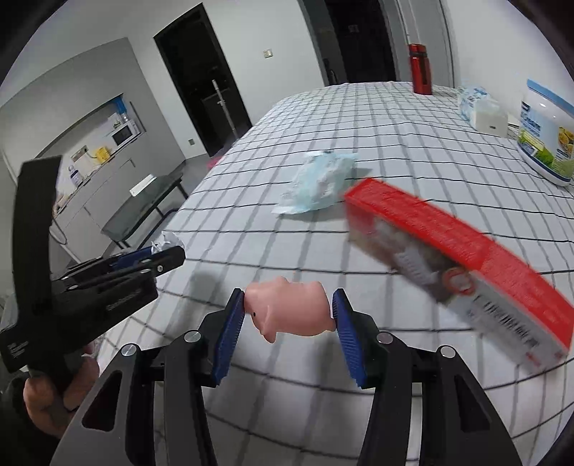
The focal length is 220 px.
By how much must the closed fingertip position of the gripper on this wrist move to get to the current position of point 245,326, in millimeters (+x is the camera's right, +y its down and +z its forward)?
(-37, 31, 42)

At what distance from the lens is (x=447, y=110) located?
0.376 m

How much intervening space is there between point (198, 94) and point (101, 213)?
6.407ft

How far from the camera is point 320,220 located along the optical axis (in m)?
0.229

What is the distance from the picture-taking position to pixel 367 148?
30.9cm

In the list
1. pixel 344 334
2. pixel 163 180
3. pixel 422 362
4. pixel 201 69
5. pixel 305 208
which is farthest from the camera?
pixel 201 69

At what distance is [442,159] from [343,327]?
0.297 meters

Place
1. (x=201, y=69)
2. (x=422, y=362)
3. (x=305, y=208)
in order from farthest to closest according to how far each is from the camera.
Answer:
(x=201, y=69), (x=305, y=208), (x=422, y=362)

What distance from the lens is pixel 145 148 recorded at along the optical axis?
2198 mm

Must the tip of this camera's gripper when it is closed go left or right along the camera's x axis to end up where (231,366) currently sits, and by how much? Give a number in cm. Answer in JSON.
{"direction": "left", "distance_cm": 4.5}

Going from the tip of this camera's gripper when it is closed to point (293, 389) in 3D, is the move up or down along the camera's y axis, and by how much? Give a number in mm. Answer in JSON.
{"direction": "down", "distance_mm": 63}

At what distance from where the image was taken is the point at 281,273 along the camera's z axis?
0.647 ft

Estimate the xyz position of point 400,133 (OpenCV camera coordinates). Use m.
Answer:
(0.198, -0.196, 0.319)

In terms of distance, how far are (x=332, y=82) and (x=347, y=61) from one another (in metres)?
0.484

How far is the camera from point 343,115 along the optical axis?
0.444m

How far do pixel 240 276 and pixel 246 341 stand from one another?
0.067 meters

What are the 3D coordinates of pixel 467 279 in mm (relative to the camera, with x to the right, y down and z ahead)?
(108, 21, 99)

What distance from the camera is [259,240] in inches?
9.24

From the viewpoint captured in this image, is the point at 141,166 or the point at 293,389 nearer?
the point at 293,389

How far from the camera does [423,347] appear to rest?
0.390ft

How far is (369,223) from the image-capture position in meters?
0.155

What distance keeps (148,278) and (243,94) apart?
2538mm

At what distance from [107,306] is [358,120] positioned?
49.8 centimetres

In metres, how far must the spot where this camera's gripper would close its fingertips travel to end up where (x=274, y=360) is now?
0.052

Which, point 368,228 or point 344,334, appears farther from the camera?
point 368,228

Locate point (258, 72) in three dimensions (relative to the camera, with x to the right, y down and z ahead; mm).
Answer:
(-313, -1763, 1742)

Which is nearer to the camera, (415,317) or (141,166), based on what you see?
(415,317)
